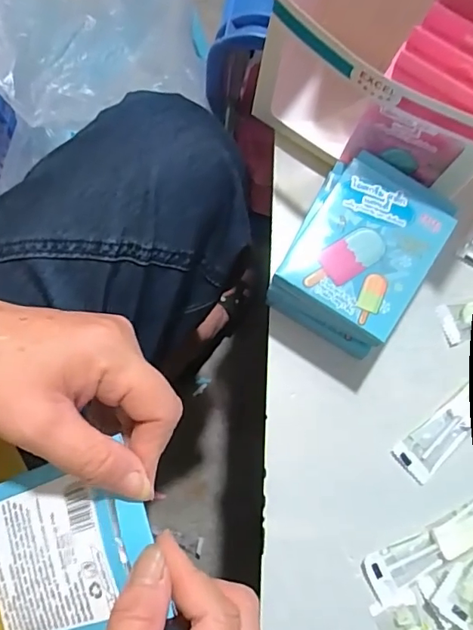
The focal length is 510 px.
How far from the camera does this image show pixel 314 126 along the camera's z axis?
1.389 feet

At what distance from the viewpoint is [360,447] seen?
0.365m

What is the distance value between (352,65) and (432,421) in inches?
9.69

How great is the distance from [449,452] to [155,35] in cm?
56.3

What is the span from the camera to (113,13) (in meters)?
0.583

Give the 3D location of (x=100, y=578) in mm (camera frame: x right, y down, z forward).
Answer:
(-60, 117, 225)

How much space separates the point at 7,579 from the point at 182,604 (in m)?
0.097

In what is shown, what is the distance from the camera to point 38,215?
346 millimetres

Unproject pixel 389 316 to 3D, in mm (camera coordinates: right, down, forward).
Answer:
(98, 1, 324)

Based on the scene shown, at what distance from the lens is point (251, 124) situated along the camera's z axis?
650 mm

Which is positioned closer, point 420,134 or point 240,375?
point 420,134

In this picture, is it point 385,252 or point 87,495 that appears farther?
point 385,252

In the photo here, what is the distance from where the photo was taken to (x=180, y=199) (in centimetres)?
34.7

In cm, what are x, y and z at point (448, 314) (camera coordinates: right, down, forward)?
(16.4, 0.0, 39.0)

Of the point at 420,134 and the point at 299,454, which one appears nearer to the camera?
the point at 420,134

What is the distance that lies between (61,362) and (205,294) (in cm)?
20.5

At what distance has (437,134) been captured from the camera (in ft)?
1.051

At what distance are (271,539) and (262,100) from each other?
325 millimetres

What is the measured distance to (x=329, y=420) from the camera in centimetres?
37.1

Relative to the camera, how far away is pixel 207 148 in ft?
1.146

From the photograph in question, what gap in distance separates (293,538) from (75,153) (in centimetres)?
30.7

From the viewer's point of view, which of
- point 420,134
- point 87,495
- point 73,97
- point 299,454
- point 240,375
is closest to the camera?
point 87,495

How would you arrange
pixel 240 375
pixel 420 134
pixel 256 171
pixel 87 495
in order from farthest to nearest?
pixel 240 375 → pixel 256 171 → pixel 420 134 → pixel 87 495
